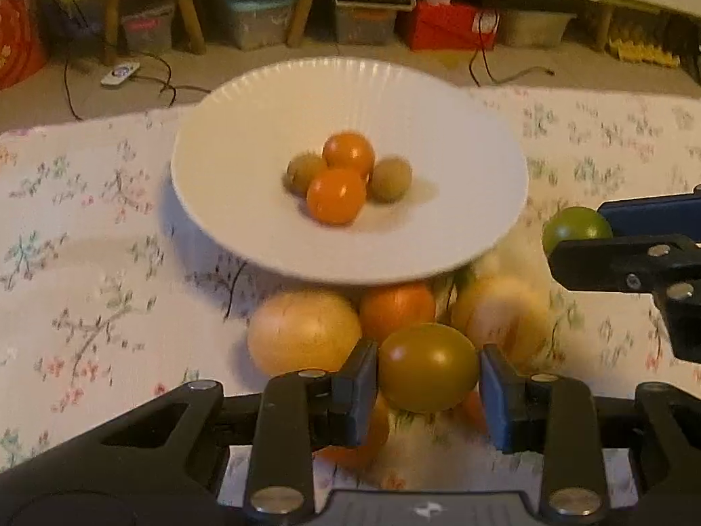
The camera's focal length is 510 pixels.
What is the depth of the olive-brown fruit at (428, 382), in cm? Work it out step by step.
True size ≈ 2.8 cm
Endpoints: (427, 323), (430, 416)
Size in pixels = √((430 - 427)² + (416 - 323)²) = 93 px
Distance = focal length · true size / size in pixels = 510 · 2.8 / 93 = 15.4 cm
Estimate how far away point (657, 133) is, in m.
0.444
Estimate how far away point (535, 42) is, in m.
1.287
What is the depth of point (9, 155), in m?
0.280
